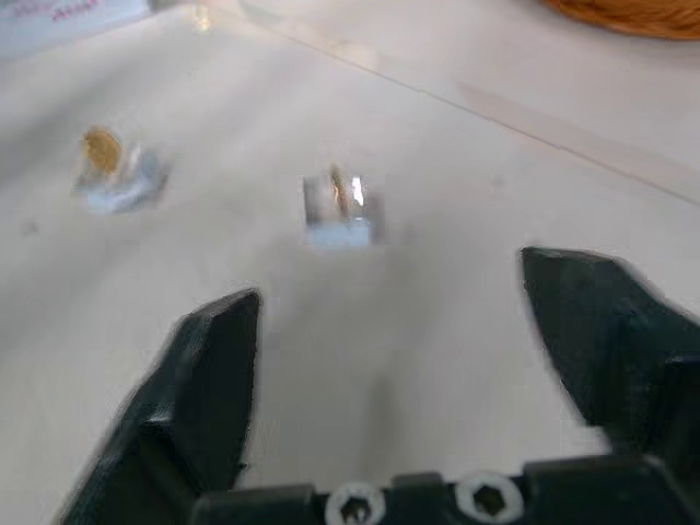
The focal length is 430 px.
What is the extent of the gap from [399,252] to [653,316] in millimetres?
124

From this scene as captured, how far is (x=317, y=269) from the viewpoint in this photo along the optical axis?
0.185m

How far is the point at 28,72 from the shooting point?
26.8 centimetres

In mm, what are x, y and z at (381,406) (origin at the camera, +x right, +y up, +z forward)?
(12, -47, 142)

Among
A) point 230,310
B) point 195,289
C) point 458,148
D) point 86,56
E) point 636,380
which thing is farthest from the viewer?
point 86,56

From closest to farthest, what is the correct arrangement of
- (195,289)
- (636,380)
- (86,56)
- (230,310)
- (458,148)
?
1. (636,380)
2. (230,310)
3. (195,289)
4. (458,148)
5. (86,56)

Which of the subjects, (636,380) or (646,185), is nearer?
(636,380)

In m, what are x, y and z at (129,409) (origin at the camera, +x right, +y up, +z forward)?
(-0.031, -0.022, 0.063)

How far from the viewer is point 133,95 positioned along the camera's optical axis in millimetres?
260

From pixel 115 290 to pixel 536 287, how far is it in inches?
6.47

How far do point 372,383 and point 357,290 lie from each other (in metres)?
0.042

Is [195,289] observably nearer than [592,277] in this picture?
No

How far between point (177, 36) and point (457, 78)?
0.649ft

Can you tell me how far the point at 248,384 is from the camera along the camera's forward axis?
0.088 m

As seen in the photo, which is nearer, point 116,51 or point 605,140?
point 605,140

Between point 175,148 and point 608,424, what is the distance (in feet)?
0.749

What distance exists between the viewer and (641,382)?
0.206 ft

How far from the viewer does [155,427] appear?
0.060 meters

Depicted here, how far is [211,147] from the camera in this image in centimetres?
23.4

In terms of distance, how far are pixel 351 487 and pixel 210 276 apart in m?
0.142

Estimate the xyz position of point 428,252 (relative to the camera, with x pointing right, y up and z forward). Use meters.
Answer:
(0.036, 0.004, 0.184)

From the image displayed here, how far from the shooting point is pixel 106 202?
208 mm

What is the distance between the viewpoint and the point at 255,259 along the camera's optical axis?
19.1cm
